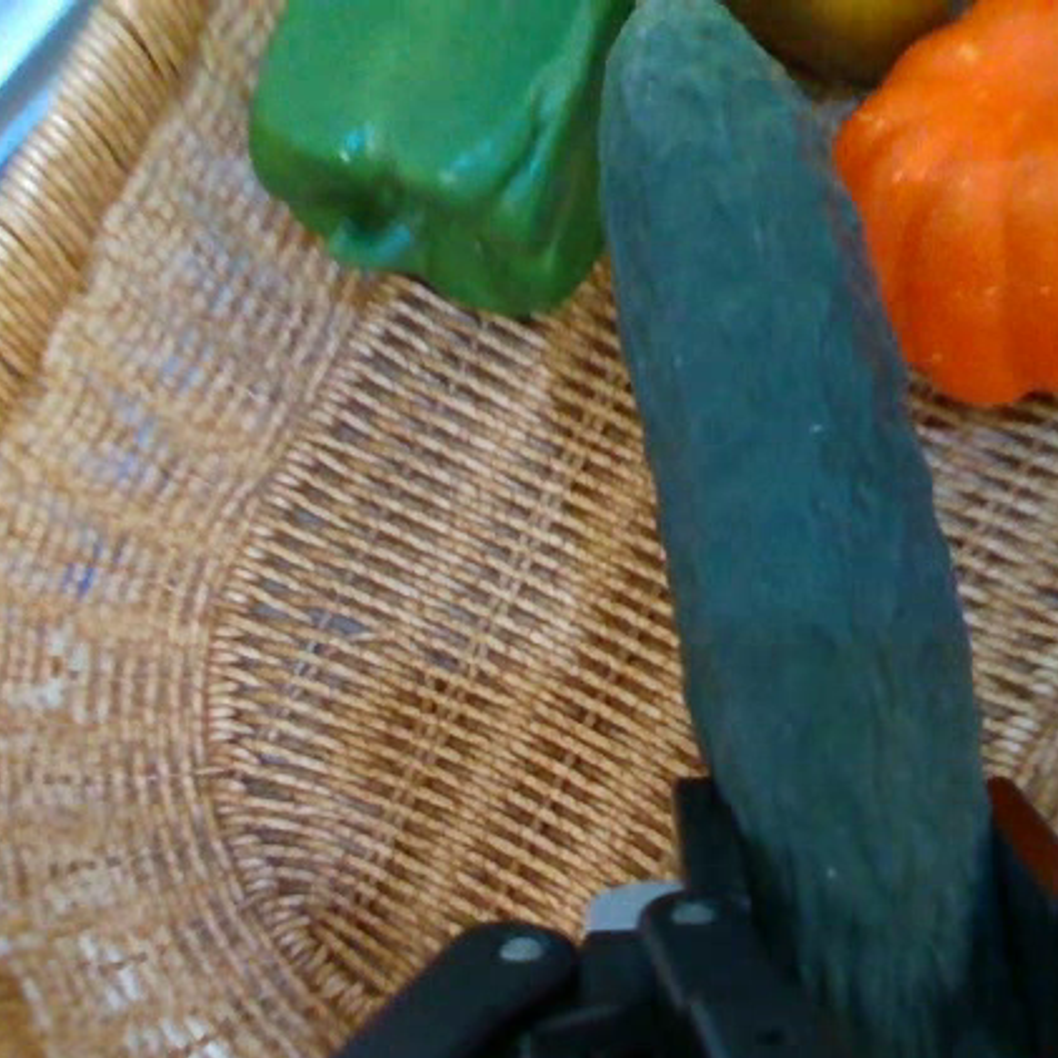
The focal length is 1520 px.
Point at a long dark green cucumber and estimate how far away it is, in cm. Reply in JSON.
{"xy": [810, 579], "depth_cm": 16.2}
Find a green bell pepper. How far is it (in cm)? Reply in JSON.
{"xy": [430, 124], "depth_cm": 29.4}
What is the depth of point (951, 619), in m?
0.168
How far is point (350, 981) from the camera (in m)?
0.325
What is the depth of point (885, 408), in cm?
17.1
